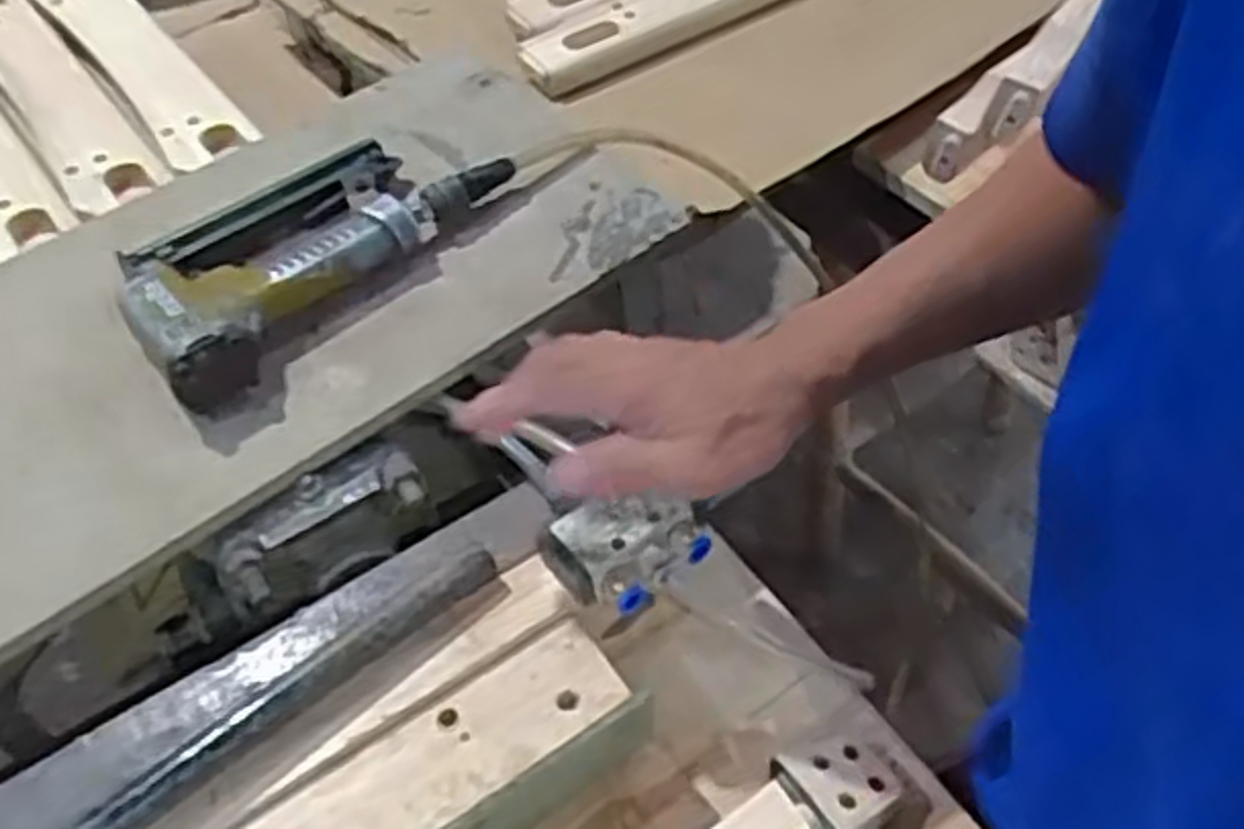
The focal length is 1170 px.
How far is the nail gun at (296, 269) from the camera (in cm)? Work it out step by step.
Edge pixels: (190, 412), (511, 159)
True size ~ 24.8 cm
Size in pixels = sqrt((511 - 190)**2 + (412 - 159)**2) = 409 px
Distance from the camera = focal length * true size / size in pixels = 1170 * 24.8 / 409 = 70.9 cm
